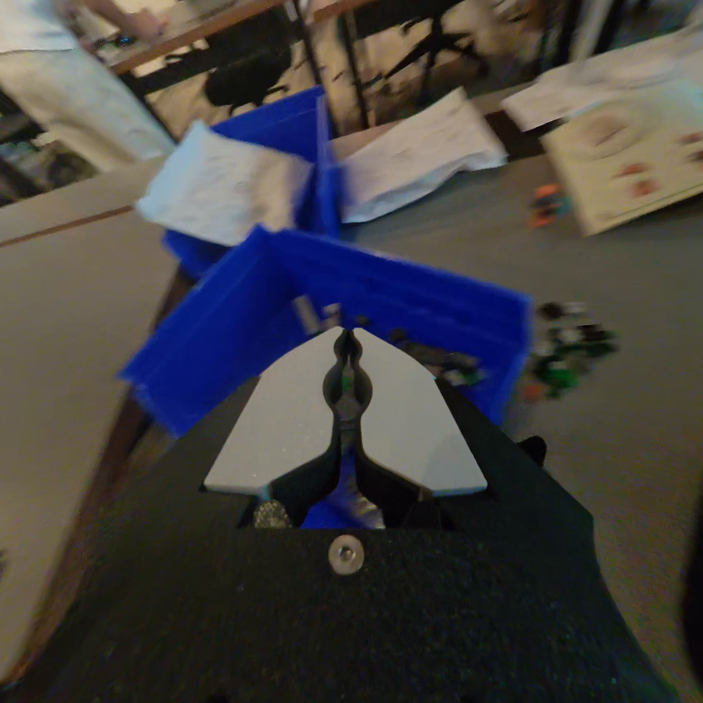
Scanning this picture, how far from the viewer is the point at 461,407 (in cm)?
8.5

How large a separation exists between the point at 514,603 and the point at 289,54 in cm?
226.3

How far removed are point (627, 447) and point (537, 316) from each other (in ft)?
0.439

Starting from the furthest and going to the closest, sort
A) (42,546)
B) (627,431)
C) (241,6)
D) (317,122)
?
(241,6), (317,122), (42,546), (627,431)

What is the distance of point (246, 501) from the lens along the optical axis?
61 millimetres

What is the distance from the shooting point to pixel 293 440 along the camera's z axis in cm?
7.3

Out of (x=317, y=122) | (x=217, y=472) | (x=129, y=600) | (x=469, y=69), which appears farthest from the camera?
(x=469, y=69)

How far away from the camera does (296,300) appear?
0.389 meters

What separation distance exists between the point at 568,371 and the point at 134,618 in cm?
31.8

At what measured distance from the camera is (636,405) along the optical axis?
0.793 ft

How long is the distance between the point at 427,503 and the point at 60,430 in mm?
426

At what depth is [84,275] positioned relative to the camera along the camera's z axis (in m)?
0.461

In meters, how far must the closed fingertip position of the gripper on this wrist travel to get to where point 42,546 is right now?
0.346

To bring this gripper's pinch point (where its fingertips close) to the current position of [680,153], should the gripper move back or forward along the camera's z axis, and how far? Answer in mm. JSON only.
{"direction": "forward", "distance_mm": 154}

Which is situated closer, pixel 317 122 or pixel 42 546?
pixel 42 546

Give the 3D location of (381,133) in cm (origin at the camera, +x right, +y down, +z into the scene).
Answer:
(5.5, -39.9, 54.0)

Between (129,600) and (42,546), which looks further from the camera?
(42,546)

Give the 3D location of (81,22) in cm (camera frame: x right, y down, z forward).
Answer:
(-118.6, -144.9, 129.7)

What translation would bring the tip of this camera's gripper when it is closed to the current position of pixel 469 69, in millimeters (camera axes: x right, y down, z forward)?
(769, -1829, 1781)

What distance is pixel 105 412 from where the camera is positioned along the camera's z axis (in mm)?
316

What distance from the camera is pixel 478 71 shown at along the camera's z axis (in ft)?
6.185

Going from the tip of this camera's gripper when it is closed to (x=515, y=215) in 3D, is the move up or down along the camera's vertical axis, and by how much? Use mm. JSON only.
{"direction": "up", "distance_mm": 161}

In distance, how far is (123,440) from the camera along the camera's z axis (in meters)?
0.315

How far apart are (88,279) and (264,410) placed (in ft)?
1.791

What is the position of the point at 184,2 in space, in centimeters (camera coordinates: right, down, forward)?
(-88.4, -184.5, 156.1)

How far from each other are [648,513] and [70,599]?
1.511 feet
